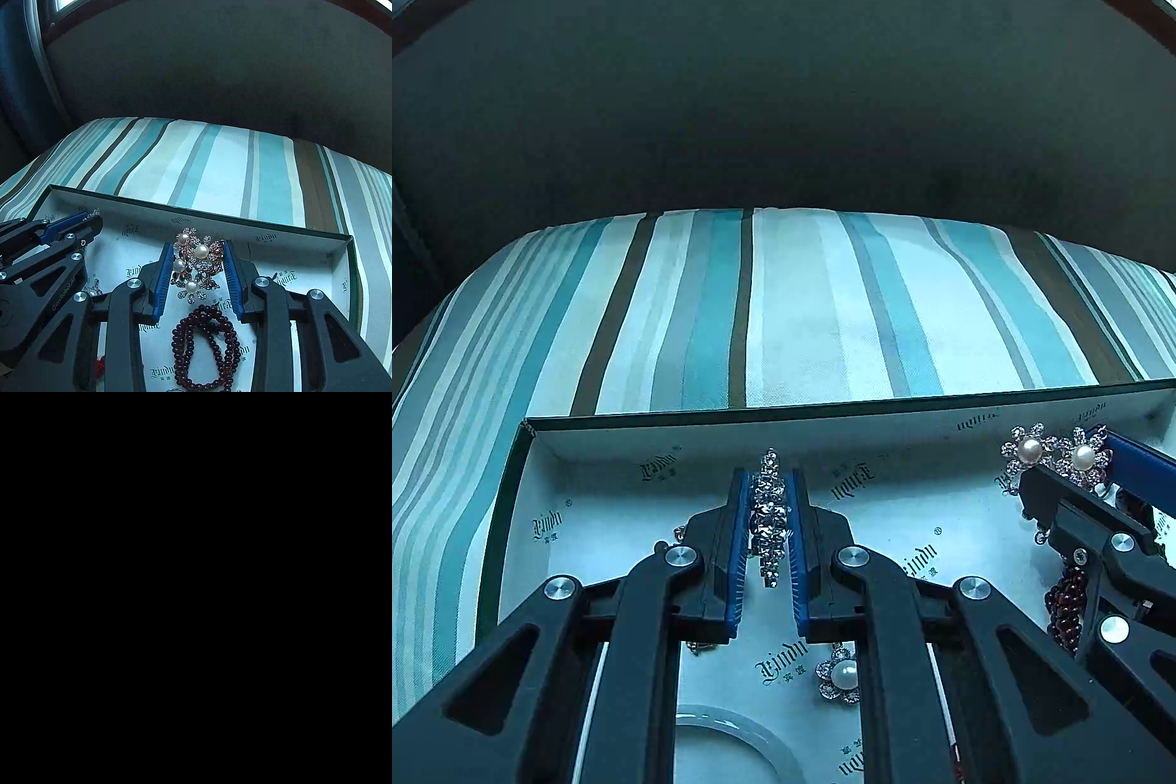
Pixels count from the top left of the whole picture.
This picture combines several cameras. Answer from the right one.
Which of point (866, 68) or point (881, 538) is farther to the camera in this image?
point (866, 68)

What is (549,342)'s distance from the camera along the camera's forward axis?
22.1 cm

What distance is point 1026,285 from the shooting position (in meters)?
0.245

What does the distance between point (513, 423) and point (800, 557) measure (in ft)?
0.616

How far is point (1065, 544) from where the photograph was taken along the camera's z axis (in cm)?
8.4

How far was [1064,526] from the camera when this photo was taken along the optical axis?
8.5cm

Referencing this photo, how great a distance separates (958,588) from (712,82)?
1.589ft

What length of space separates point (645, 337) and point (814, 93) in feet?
1.151

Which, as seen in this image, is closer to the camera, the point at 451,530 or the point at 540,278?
the point at 451,530

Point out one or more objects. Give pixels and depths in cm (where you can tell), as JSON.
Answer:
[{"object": "white bangle", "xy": [739, 731]}, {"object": "narrow rhinestone brooch", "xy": [770, 515], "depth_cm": 11.5}, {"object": "striped cloth", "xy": [800, 305], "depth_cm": 21.5}, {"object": "green jewelry tray", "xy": [832, 414], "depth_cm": 13.2}]

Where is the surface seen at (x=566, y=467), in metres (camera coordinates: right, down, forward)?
(-0.090, 0.032, 0.142)

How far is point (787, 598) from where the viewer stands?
0.410 feet

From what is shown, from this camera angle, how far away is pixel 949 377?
18.2 cm

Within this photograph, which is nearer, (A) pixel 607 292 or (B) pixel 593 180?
(A) pixel 607 292

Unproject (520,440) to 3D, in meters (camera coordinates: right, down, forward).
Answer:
(-0.099, 0.019, 0.123)

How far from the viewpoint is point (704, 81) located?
33.1 centimetres

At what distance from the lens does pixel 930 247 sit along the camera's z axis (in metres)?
0.255

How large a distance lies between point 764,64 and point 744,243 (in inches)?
10.16
